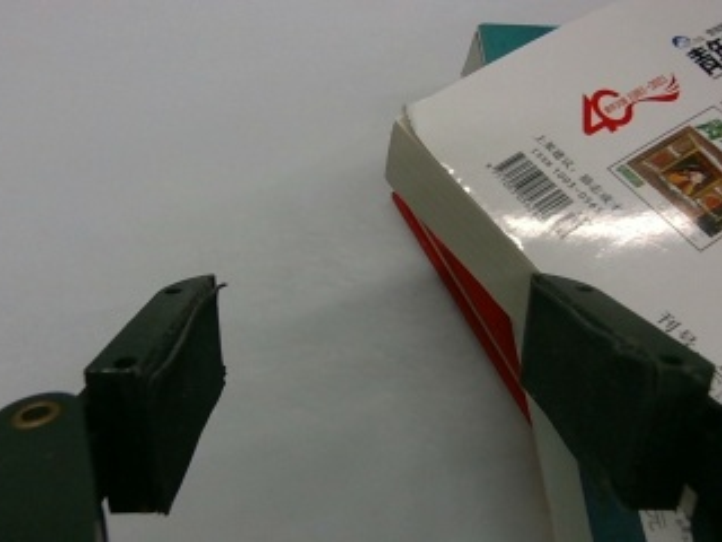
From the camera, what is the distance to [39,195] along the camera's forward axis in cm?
18.6

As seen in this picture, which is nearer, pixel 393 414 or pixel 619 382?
pixel 619 382

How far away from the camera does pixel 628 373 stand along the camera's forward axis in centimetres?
7.1

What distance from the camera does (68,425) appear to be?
0.199ft

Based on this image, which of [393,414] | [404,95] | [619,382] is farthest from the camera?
[404,95]

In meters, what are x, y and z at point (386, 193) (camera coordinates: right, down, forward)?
(0.010, -0.030, 0.190)

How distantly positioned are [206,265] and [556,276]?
0.394 ft

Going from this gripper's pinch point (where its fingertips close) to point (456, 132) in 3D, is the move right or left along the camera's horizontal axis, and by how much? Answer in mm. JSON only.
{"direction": "right", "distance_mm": 18}

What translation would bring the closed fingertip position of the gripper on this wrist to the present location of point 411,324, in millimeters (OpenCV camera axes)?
(13, 10, 49)

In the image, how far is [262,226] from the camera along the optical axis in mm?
181

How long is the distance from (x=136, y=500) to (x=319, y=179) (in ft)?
0.468

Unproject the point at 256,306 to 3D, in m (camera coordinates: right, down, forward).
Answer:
(-0.036, 0.012, 0.165)

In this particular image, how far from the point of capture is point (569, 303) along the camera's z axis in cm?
8.4

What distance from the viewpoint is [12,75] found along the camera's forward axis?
22.1 centimetres

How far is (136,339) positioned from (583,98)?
12.8 centimetres

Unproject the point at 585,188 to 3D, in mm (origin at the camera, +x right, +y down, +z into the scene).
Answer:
(56, -21, 125)

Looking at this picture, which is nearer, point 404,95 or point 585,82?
point 585,82

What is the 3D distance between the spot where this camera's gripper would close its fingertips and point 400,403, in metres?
0.049

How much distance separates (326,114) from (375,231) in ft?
0.212

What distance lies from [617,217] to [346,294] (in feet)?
0.275

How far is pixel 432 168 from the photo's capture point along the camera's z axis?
0.116m

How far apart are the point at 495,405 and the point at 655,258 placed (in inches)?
2.40

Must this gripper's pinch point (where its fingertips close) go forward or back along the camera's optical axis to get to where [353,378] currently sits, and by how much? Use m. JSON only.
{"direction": "forward", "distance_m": 0.039}

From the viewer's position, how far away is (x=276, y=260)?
0.570 ft

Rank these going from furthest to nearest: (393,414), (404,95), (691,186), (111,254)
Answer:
1. (404,95)
2. (111,254)
3. (393,414)
4. (691,186)

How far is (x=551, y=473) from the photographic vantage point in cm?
11.7

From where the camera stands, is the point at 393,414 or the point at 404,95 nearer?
the point at 393,414
